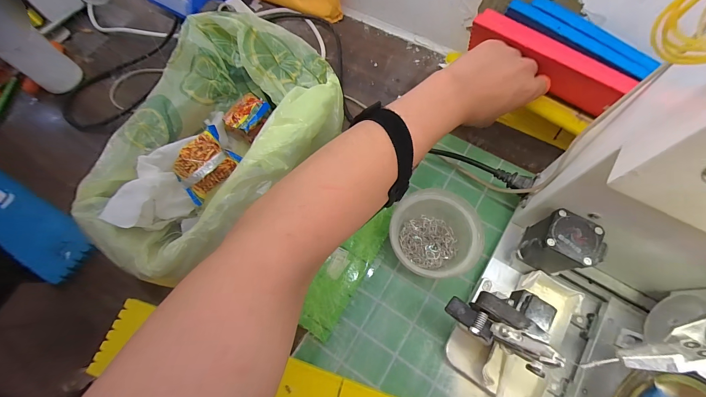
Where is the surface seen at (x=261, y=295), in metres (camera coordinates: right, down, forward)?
(-0.050, 0.053, 0.164)

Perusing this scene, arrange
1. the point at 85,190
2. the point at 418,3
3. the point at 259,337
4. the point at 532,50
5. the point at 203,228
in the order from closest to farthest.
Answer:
the point at 259,337 < the point at 203,228 < the point at 85,190 < the point at 532,50 < the point at 418,3

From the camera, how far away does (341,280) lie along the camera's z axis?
348 mm

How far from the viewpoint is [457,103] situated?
284 millimetres

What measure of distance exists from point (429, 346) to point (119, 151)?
39.5cm

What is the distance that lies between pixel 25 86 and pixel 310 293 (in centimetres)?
55.9

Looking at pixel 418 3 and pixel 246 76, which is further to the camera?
pixel 418 3

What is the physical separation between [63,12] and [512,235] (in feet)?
2.708

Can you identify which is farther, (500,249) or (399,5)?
(399,5)

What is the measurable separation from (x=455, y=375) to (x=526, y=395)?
0.065 m

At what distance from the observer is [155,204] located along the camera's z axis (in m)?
0.312

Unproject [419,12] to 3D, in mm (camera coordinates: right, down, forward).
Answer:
(103, -289, 463)

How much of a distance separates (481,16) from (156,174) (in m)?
0.415

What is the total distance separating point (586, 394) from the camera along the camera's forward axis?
272mm

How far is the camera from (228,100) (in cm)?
37.8

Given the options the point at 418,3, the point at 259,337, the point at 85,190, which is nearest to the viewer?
the point at 259,337

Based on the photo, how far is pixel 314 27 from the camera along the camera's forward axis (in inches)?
20.61

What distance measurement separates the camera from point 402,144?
252 millimetres

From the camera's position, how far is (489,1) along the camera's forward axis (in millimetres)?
392

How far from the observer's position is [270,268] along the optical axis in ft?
0.567

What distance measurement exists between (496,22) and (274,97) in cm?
28.1

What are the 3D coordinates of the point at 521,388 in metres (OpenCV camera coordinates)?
(0.164, 0.185, 0.290)

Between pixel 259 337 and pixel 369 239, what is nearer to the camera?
pixel 259 337
